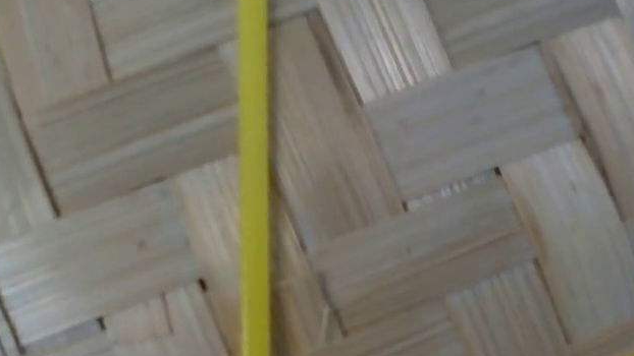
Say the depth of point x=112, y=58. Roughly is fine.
15 centimeters from the camera.
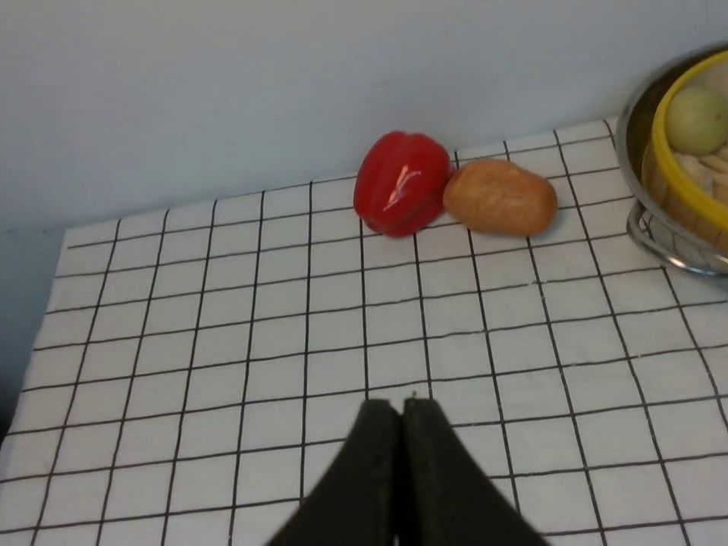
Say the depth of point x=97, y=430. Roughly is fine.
53 centimeters from the camera.
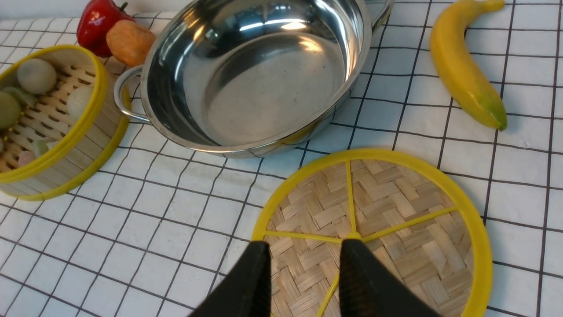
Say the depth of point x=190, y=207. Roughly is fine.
47 centimeters from the camera.
